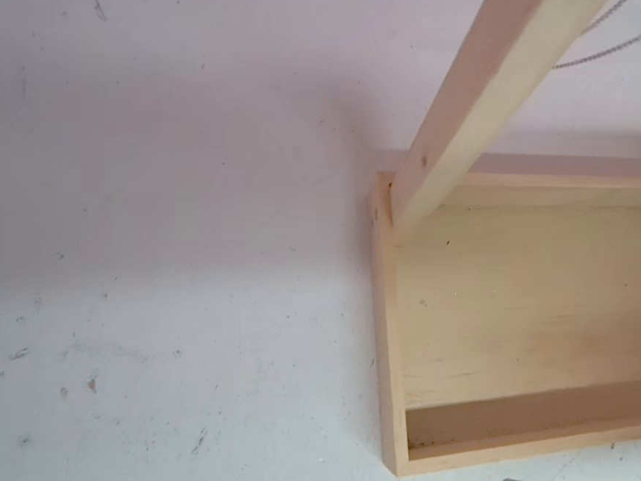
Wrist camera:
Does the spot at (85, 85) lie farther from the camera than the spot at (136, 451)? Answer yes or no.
yes
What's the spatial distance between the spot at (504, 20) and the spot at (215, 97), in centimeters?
around 22 cm
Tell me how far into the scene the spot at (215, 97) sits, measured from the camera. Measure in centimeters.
around 32 cm
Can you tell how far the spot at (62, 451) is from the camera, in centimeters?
around 27 cm
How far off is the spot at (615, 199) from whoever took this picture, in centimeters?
around 30 cm
